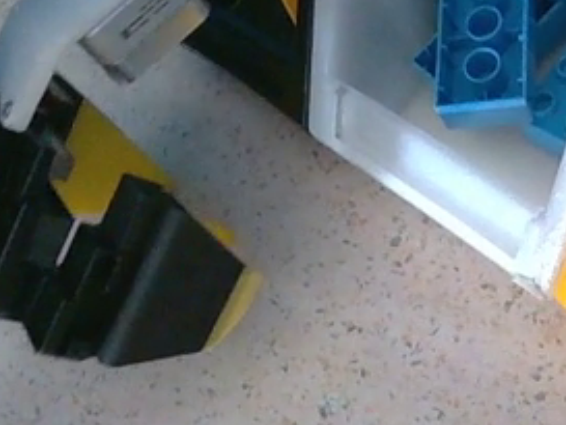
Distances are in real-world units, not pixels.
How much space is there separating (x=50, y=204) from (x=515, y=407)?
0.568 feet

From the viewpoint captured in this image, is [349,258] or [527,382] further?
[349,258]

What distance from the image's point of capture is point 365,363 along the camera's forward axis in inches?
12.33

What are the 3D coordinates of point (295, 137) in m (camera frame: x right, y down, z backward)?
(0.006, -0.033, -0.373)

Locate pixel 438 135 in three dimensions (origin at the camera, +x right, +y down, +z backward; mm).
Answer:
(63, -31, -331)

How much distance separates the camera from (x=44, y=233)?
0.267m

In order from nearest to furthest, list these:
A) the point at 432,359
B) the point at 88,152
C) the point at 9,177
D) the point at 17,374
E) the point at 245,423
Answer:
the point at 9,177 → the point at 432,359 → the point at 245,423 → the point at 88,152 → the point at 17,374

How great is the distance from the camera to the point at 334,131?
1.030ft

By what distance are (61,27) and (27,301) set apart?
0.089 m

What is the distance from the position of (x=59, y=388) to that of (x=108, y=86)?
0.164 metres

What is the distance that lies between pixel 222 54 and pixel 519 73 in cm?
13.2

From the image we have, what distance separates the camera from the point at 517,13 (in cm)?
29.3

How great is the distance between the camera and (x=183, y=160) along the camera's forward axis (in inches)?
15.78

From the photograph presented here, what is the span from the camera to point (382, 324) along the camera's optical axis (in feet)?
1.036

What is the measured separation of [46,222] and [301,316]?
11.6 cm

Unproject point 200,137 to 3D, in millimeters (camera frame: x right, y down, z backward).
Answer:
(-40, -35, -401)

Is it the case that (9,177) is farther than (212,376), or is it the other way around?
(212,376)

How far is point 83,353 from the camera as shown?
10.53 inches

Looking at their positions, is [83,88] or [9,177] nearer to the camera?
[9,177]

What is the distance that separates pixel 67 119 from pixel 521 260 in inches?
7.58

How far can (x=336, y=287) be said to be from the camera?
0.333 meters

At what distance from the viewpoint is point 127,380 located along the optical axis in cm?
36.8

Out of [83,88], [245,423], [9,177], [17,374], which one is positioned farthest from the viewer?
[83,88]
